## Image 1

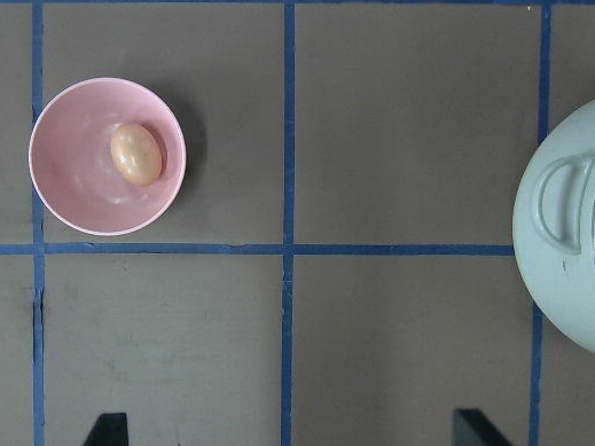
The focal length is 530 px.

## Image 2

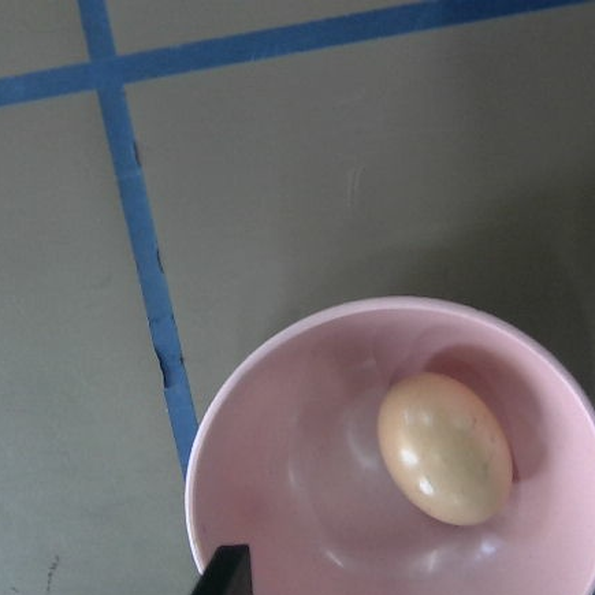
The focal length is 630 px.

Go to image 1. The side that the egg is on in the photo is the left.
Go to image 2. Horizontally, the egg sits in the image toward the right.
